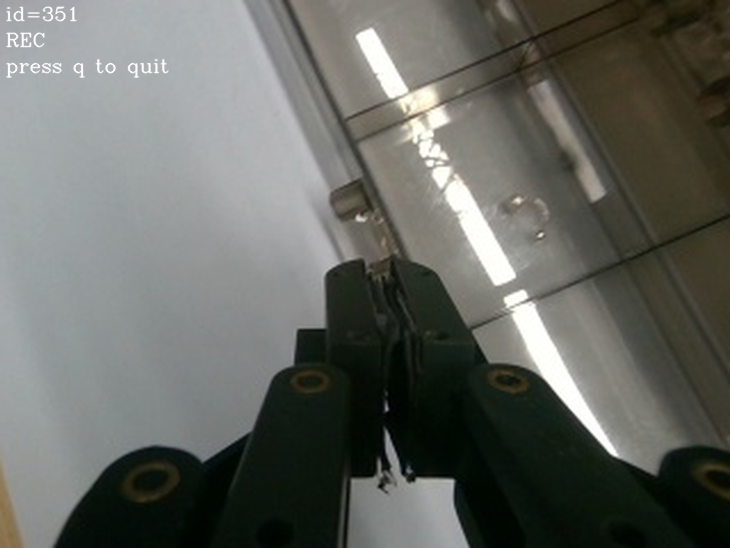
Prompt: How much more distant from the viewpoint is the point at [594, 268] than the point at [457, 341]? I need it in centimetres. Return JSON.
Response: {"estimate_cm": 8.8}

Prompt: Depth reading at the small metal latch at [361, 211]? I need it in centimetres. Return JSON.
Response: {"estimate_cm": 14.6}

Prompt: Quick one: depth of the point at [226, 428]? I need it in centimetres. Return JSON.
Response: {"estimate_cm": 15.3}

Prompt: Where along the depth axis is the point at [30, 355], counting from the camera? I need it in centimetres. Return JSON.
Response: {"estimate_cm": 15.6}

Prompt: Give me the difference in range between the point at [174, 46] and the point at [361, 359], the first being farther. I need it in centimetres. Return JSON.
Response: {"estimate_cm": 10.1}

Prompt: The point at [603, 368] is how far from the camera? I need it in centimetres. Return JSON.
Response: {"estimate_cm": 15.7}

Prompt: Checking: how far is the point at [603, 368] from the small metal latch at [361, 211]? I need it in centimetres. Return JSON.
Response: {"estimate_cm": 8.9}

